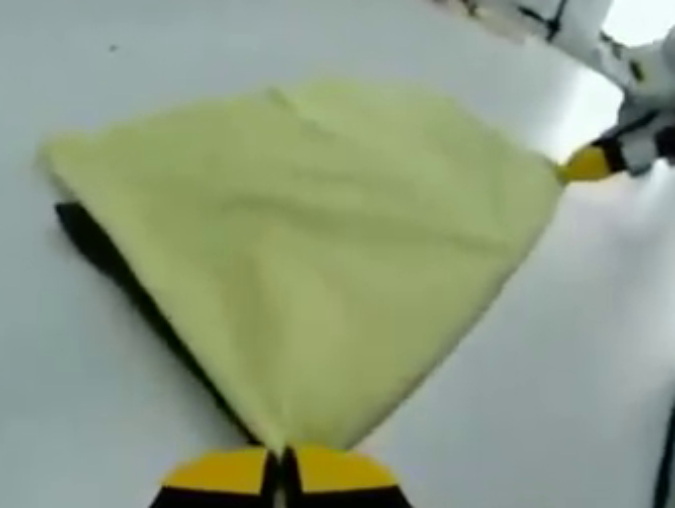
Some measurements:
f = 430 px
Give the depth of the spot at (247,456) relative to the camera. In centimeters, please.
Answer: Close to 9.8 cm.
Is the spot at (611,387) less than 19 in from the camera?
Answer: yes
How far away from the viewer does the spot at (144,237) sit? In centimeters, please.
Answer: It's roughly 17.4 cm from the lens.
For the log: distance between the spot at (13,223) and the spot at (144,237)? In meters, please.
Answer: Straight line: 0.077 m.
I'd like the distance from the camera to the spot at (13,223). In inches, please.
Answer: 6.7 in.
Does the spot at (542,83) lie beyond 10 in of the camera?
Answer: yes
